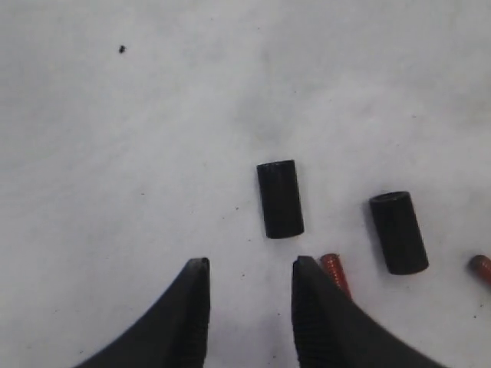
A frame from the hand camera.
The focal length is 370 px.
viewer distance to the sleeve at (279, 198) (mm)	173
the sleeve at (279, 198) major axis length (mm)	36
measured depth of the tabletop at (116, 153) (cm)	18.6
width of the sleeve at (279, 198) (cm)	1.8
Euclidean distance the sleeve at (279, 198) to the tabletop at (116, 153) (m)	0.084
